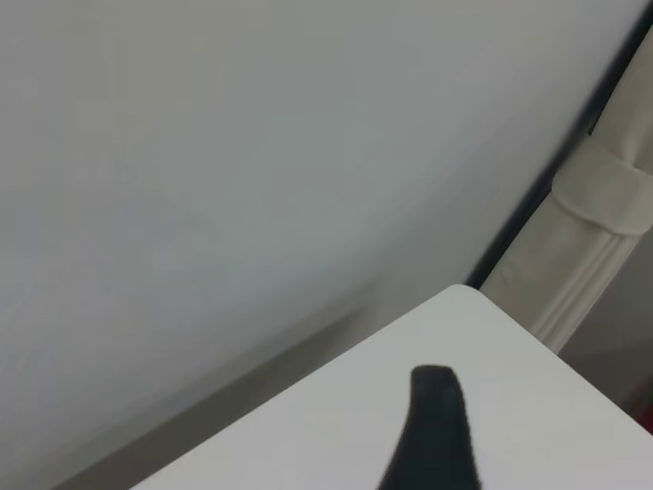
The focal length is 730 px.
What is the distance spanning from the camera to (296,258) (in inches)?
23.43

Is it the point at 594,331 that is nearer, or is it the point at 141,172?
the point at 141,172

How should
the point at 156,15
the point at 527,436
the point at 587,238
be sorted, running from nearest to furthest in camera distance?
1. the point at 156,15
2. the point at 527,436
3. the point at 587,238

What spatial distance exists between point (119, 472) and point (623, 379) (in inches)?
48.50

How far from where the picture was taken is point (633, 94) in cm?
88.1

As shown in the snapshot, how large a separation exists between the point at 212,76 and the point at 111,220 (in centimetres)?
9.3

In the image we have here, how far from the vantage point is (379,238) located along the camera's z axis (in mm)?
708

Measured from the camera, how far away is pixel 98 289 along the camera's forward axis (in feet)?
1.392

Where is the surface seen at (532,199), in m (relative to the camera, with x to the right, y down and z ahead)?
(0.300, -0.067, 1.068)

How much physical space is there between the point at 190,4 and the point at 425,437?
0.884 ft

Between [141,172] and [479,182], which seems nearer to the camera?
[141,172]

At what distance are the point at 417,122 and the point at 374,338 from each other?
21.4 cm

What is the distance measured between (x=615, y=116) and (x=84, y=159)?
752 millimetres

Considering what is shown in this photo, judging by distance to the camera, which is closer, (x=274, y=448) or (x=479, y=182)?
(x=274, y=448)

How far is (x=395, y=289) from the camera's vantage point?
0.868m

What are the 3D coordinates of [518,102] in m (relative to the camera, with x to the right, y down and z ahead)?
(0.189, -0.140, 0.722)

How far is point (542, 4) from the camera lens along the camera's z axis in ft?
1.955

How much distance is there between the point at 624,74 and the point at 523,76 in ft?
0.882

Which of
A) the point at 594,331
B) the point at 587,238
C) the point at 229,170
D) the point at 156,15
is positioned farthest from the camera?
the point at 594,331

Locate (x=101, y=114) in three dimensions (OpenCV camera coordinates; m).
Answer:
(-0.099, -0.057, 0.332)

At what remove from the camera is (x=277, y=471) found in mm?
533

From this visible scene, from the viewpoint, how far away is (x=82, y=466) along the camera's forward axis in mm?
569

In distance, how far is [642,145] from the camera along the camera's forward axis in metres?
0.906
